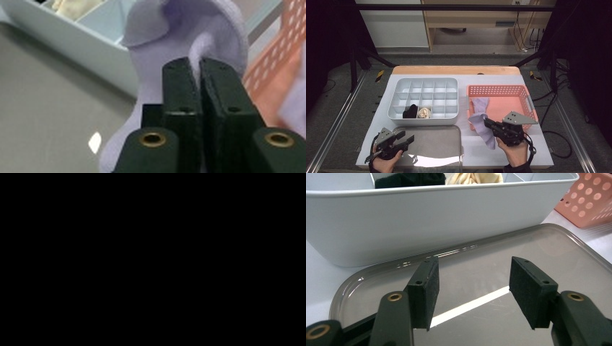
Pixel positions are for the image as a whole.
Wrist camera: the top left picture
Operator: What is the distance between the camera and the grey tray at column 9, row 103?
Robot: About 35.1 cm
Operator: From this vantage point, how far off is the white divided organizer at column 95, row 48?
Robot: About 30.0 cm
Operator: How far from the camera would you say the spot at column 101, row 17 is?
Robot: About 35.9 cm
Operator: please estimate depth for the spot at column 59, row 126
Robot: About 32.0 cm
